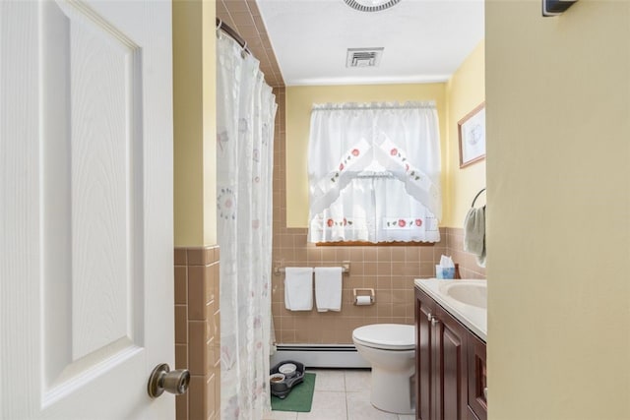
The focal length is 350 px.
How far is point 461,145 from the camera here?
253 centimetres

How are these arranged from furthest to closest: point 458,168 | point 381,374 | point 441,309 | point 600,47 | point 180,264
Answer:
point 458,168 → point 381,374 → point 441,309 → point 180,264 → point 600,47

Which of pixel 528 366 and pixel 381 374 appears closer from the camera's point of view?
pixel 528 366

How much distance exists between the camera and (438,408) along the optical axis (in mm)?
1520

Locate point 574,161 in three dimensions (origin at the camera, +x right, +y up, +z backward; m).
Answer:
(0.39, 0.07, -0.53)

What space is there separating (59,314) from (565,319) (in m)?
0.75

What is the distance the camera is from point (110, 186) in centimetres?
57

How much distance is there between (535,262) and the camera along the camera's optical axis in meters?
0.63

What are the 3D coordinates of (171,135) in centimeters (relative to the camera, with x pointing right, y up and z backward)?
(-32, 17, -77)

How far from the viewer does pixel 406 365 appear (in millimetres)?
2096

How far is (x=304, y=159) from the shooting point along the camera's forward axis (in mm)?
2912

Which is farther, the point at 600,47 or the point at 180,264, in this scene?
the point at 180,264

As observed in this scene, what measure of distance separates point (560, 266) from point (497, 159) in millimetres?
294

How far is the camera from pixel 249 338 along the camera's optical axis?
1.67 meters

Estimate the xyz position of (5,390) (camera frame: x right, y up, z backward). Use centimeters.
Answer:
(-35, -20, -39)

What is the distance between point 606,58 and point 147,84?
743 mm

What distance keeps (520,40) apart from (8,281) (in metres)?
0.90

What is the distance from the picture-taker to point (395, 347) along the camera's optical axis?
6.74 ft

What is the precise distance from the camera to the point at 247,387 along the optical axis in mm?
1662

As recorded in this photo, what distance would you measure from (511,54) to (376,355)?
1.84m

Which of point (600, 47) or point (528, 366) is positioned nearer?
point (600, 47)

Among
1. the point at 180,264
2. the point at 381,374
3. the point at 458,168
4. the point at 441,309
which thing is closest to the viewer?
the point at 180,264

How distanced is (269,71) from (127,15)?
212 cm
